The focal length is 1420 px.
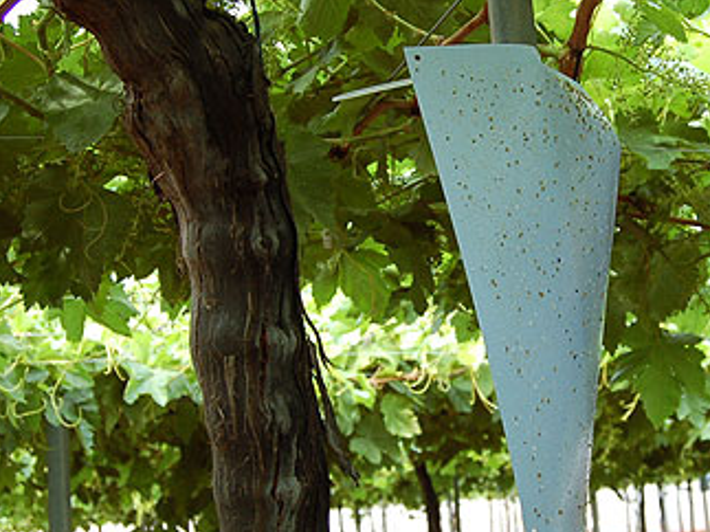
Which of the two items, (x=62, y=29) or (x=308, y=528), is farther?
(x=62, y=29)

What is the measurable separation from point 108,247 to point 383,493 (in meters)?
18.0

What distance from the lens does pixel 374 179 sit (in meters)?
3.53

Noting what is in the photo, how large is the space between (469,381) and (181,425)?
146cm

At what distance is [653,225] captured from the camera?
143 inches

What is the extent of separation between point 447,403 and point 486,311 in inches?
292

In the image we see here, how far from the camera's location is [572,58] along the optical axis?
8.29ft

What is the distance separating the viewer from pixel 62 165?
9.05 feet

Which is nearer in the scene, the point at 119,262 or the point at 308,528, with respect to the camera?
the point at 308,528

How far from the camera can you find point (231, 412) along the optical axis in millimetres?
1574

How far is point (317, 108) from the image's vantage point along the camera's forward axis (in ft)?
9.32

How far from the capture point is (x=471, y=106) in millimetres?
1523

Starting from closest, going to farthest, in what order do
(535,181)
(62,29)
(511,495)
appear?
(535,181) < (62,29) < (511,495)

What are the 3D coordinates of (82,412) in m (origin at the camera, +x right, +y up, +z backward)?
(-1.21, -0.65, -6.50)

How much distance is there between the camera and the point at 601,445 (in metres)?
10.2

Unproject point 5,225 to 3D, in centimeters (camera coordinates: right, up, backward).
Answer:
(-69, 8, -289)

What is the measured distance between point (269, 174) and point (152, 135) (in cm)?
14

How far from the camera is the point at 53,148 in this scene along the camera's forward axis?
8.81 ft

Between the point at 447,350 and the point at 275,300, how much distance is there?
5141 mm

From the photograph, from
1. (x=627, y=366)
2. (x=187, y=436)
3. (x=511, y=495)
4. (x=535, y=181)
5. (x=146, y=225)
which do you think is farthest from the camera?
(x=511, y=495)

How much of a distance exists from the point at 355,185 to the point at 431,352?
3.74m

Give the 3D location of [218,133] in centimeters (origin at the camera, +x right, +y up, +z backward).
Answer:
(-15, 15, -159)

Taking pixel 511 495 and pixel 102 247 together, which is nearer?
pixel 102 247
